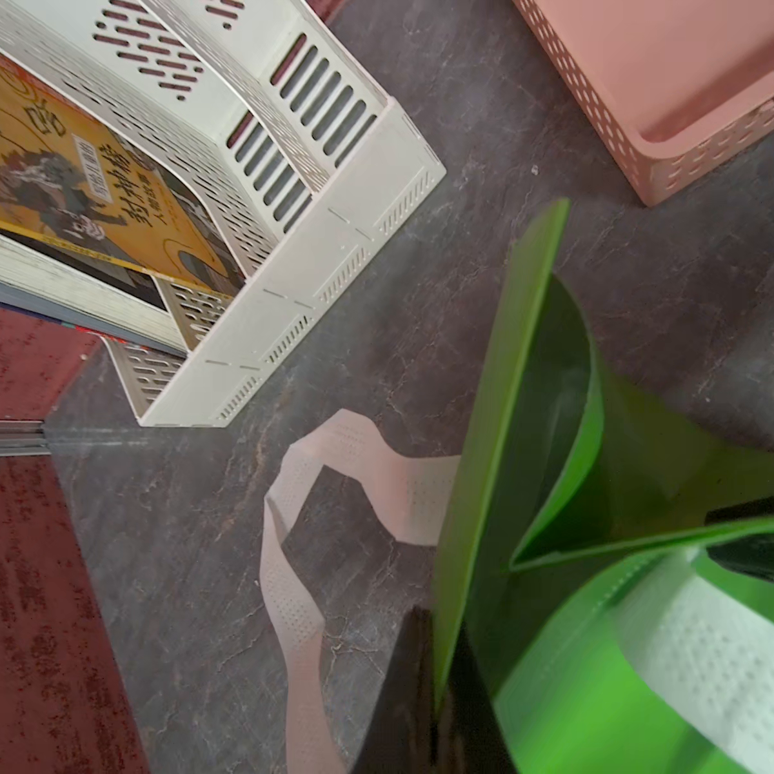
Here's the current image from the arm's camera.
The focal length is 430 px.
To get the tool pointing straight at the pink basket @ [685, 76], which way do I go and by how much?
a: left 0.173 meters and up 0.130 meters
b: right 0.173 meters and up 0.130 meters
c: right 0.173 meters and down 0.130 meters
d: left 0.173 meters and down 0.130 meters
=> b
Give me the depth of the pink basket.
a: 0.135 meters
b: 0.297 meters
c: 0.062 meters
=> b
